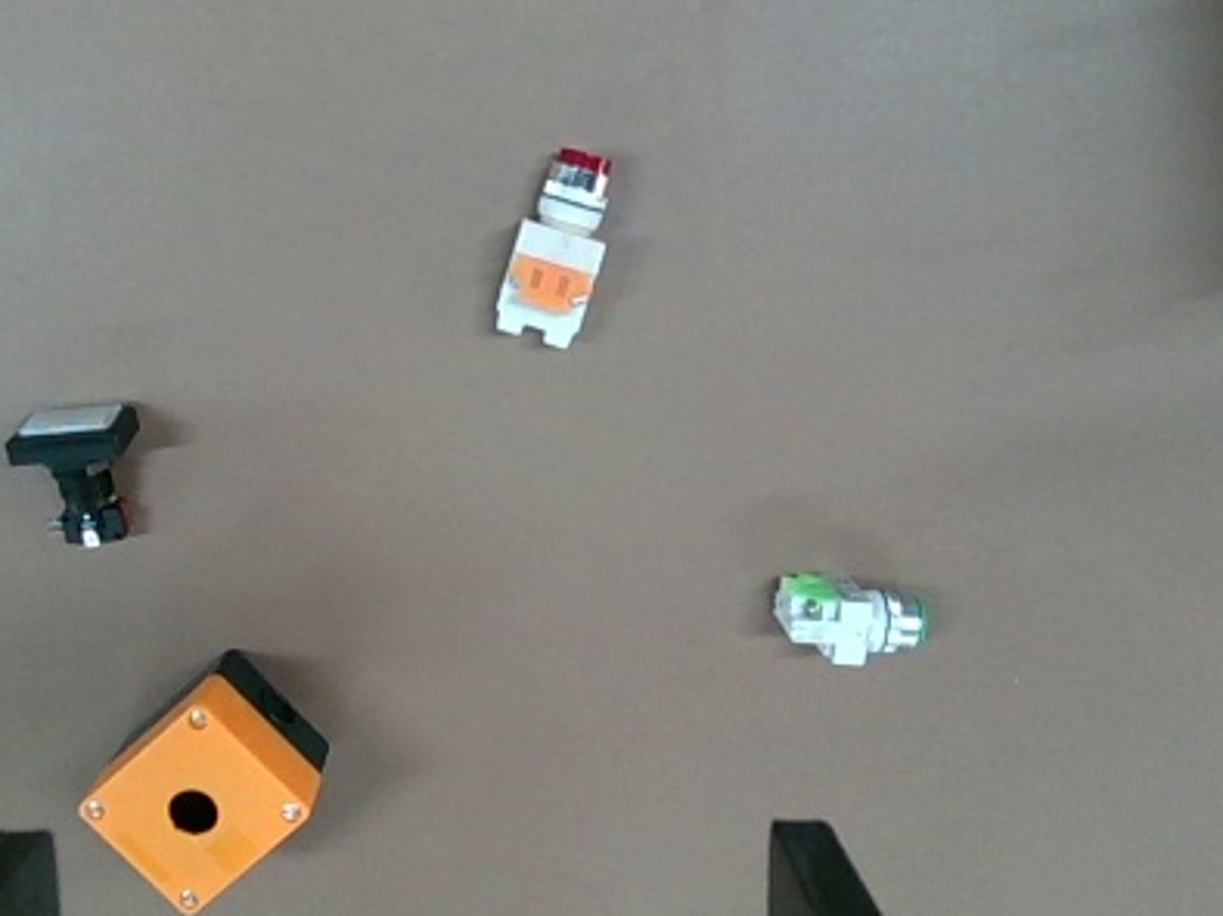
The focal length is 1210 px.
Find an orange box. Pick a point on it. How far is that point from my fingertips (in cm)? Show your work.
Where the fingertips would meet: at (421, 853), depth ≈ 16.4 cm
Orange box: at (215, 780), depth ≈ 51.5 cm
Ahead = object depth - fingertip depth = 51.5 - 16.4 = 35.1 cm
Right of the fingertips ≈ -11.0 cm
Down from the fingertips ≈ 10.2 cm
Distance = √(ahead² + right² + down²) = √(35.1² + (-11.0)² + 10.2²) = 38.2 cm
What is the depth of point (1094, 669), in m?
0.567
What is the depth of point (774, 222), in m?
0.530
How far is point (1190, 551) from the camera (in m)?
0.556
